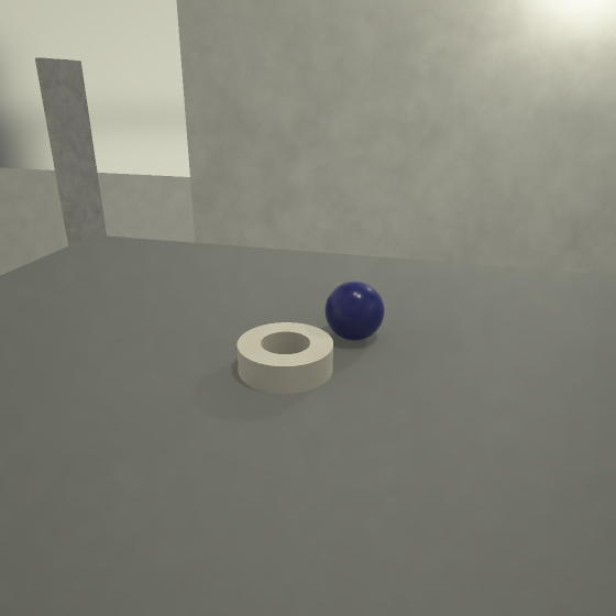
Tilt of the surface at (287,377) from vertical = 0°
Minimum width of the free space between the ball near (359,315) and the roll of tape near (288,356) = 0.015 m
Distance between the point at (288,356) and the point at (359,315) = 0.065 m
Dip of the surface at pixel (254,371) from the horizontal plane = 90°
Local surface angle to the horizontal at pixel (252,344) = 0°
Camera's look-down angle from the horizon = 23°
